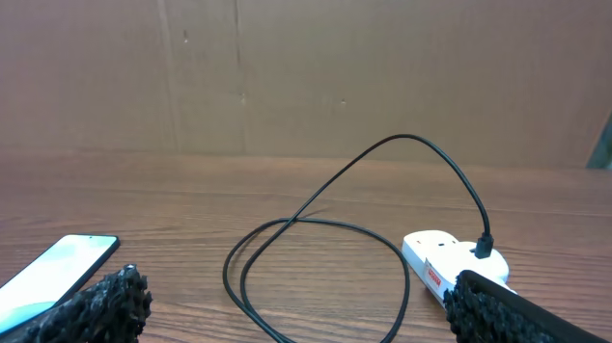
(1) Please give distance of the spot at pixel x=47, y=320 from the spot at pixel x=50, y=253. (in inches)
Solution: 15.6
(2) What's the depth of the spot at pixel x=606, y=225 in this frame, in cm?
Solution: 43.4
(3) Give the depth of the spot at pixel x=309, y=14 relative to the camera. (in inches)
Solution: 21.1
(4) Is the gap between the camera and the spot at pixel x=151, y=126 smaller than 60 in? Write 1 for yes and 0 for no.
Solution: 1
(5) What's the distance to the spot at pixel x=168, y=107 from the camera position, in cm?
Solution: 62.5
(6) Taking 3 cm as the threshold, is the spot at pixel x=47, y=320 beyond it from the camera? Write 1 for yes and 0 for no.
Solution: 1
